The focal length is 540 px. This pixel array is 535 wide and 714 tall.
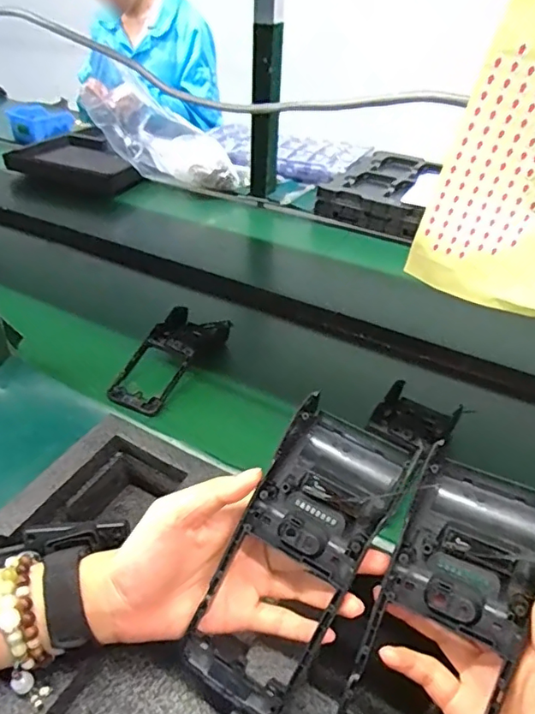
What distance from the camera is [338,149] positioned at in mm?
1306

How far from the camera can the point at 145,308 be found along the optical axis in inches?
35.04

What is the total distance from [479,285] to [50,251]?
0.809m

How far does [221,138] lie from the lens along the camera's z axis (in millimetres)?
1341

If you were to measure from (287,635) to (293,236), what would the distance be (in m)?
0.896

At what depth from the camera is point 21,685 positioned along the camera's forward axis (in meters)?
0.301

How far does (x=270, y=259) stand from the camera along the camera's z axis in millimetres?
1106

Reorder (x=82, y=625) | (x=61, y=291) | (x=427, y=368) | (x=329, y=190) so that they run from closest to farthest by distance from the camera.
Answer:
(x=82, y=625) → (x=427, y=368) → (x=61, y=291) → (x=329, y=190)

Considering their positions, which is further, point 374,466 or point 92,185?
point 92,185

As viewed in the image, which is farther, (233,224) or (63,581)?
(233,224)

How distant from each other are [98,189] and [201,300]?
1.574 feet

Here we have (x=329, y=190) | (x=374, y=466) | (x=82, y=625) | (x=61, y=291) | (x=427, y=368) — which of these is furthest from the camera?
(x=329, y=190)

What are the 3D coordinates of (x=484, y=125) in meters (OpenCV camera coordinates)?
(0.106, -0.113, 0.278)

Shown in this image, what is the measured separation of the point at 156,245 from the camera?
3.848 feet

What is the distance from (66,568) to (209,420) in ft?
1.073

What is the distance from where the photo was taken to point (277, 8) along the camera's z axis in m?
0.941

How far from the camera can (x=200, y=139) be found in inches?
47.53

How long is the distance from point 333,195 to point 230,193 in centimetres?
23.0

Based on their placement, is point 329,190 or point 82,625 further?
point 329,190

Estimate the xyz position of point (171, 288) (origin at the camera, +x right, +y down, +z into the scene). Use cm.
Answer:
(-15.9, -11.2, 88.6)

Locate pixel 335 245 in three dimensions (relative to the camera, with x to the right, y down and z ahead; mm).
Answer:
(134, -220, 1094)

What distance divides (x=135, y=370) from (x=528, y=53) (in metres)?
0.539

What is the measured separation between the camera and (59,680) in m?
0.314
